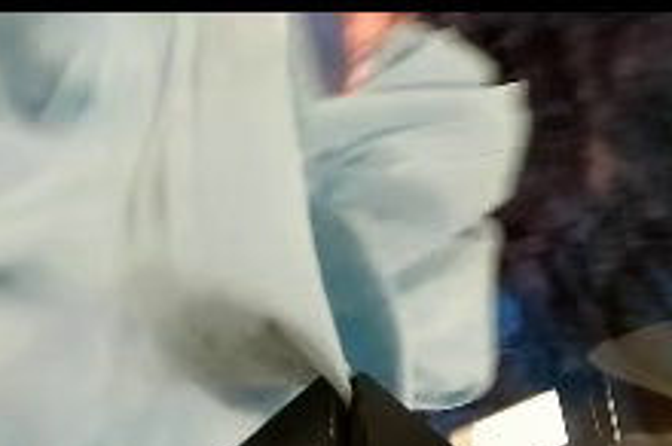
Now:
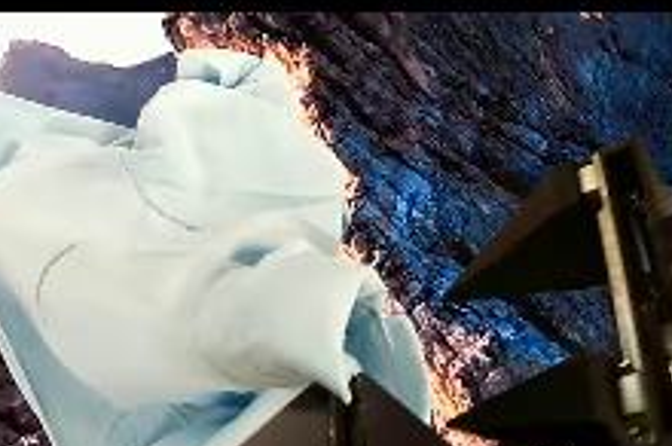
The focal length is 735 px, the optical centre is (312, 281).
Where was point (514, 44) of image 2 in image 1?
out of view
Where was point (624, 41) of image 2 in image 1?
out of view
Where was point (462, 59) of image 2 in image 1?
out of view
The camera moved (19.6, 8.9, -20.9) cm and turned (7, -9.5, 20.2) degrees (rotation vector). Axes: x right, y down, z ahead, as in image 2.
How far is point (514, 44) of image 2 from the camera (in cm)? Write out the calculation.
In image 1: out of view, so can't triangulate
Depth ≈ 71.5 cm
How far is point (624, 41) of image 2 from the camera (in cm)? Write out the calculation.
In image 1: out of view, so can't triangulate
Depth ≈ 74.1 cm
